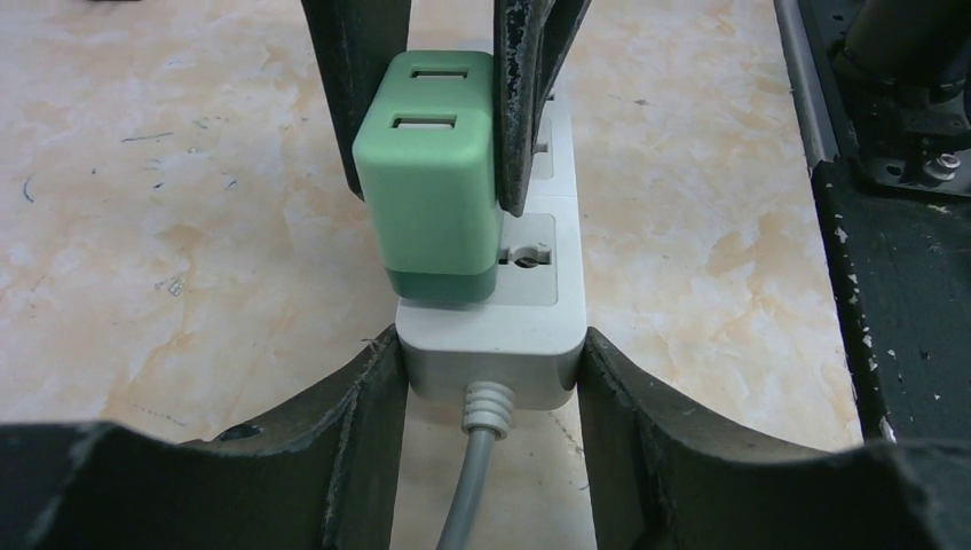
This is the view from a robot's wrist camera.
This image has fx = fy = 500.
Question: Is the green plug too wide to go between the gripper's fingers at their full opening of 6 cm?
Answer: No.

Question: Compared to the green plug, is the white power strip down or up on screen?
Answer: Down.

